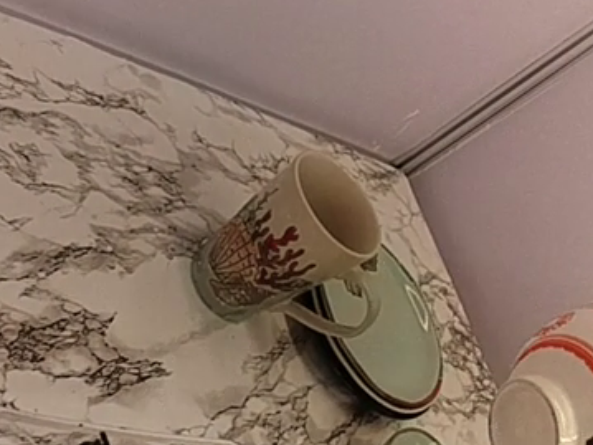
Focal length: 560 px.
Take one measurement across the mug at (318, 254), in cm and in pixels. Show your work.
Actual size ≈ 12.7 cm
Edges: (256, 313), (371, 204)
Size in the image = √((371 − 256)² + (313 − 204)²) = 158 px
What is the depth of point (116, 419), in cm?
31.9
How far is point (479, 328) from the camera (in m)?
0.851
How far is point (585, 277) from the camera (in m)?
0.767
